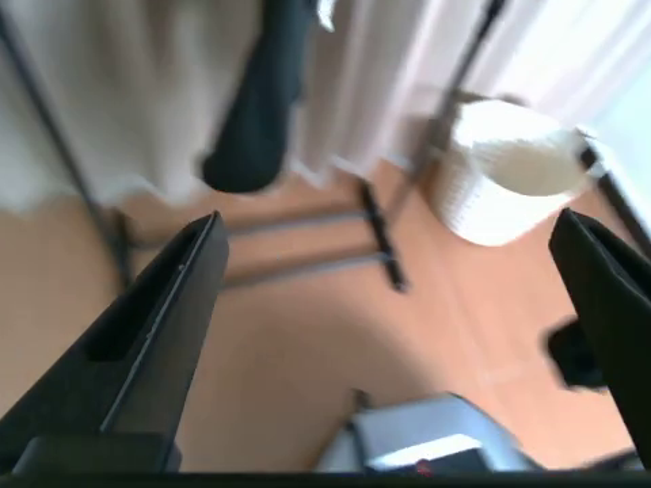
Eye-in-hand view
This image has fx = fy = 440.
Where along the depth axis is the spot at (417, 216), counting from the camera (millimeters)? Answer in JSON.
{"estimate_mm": 1528}
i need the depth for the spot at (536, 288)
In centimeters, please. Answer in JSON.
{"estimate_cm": 145.0}
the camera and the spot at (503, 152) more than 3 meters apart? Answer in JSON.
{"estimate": false}
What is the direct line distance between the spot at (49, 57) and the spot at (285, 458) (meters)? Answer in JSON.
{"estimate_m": 1.035}
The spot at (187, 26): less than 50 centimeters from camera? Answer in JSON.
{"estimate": false}
